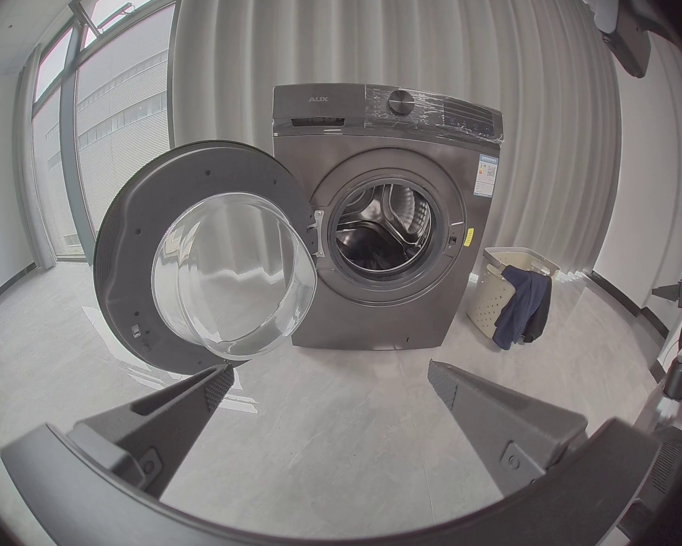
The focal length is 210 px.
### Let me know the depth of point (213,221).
approximately 0.281 m

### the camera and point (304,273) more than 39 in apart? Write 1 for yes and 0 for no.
0

